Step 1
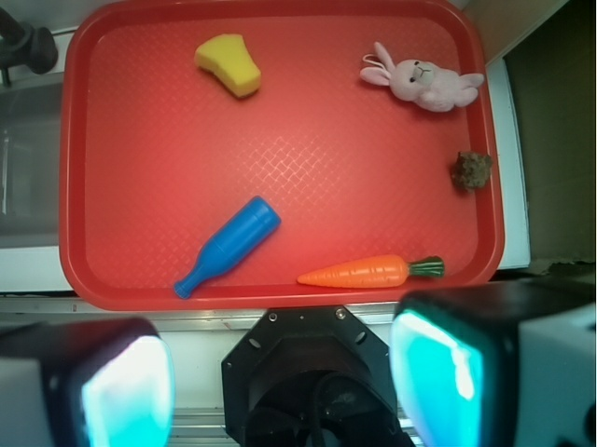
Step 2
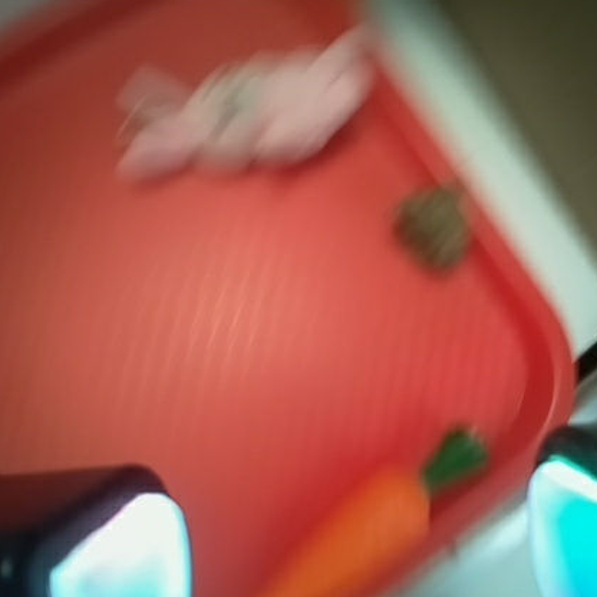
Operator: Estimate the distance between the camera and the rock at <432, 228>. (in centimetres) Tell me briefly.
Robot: The camera is 21.9 cm from the rock at <432, 228>.
